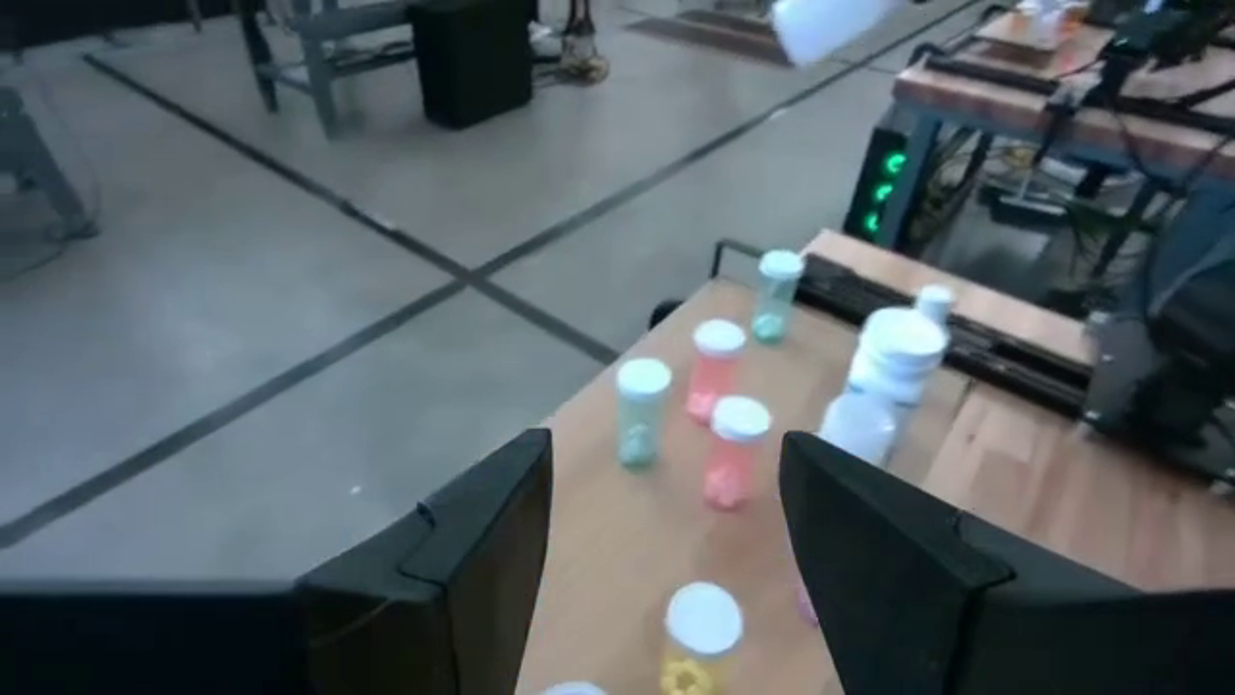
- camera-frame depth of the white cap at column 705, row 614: 223 mm
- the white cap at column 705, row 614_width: 27 mm
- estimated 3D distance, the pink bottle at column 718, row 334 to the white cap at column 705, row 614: 166 mm
